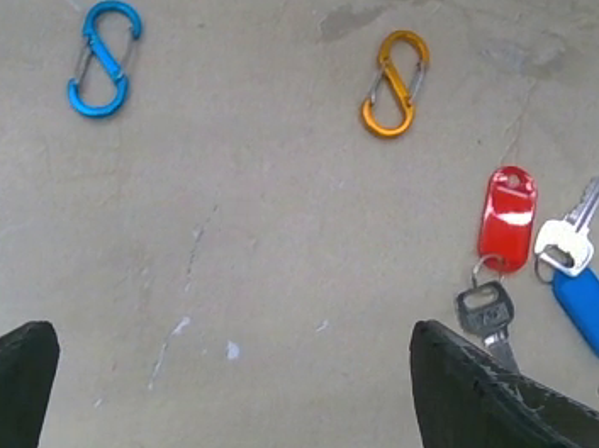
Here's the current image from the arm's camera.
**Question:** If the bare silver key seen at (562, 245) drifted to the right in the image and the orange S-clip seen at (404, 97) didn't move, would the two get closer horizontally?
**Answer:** no

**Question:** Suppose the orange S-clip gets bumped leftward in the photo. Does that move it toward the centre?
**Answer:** yes

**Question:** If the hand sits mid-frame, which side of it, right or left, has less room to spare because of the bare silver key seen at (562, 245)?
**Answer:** right

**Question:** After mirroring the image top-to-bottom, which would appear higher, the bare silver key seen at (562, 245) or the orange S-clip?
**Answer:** the bare silver key

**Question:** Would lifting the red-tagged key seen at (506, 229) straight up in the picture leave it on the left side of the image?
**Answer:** no

